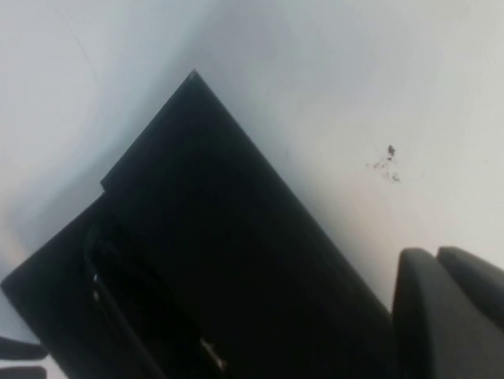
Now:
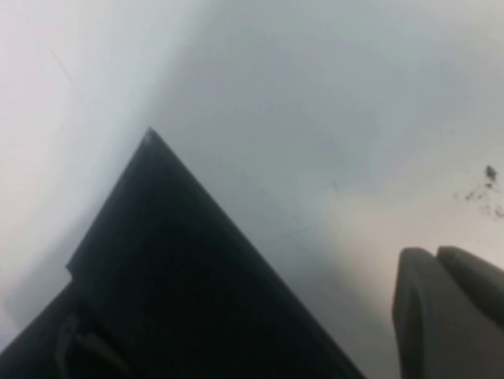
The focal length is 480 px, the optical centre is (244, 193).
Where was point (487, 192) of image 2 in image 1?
[388, 163]
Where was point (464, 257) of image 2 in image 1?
on the gripper
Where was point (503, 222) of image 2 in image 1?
[398, 184]
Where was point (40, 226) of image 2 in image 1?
[53, 171]
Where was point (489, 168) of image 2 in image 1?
[390, 147]
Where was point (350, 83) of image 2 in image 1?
[304, 83]
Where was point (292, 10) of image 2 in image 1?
[268, 28]
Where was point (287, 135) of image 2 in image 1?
[257, 115]
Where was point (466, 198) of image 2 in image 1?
[374, 167]
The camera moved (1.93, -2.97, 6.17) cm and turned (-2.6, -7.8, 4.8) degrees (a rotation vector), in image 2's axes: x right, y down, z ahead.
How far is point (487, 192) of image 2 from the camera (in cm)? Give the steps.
Match in image 1: (388, 163)
Lens distortion: small
Corrected for the turn = (388, 163) rotated by (2.6, 7.8, -4.8) degrees = (459, 123)
Disparity in y = 123 - 192 = -69 px
Pixels from centre = 123 - 193 = -70 px
Depth = (focal length · move down - pixels from centre · move ahead) / disparity = (480 · (-2.97) - (-70) · 6.17) / (-69) = (-1425.6 - (-431.9)) / (-69) = -993.7 / (-69) = 14.4 cm
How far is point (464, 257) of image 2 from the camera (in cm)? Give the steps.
Match in image 1: it moves with the camera, so can't triangulate
Depth by eye ≈ 10.8 cm
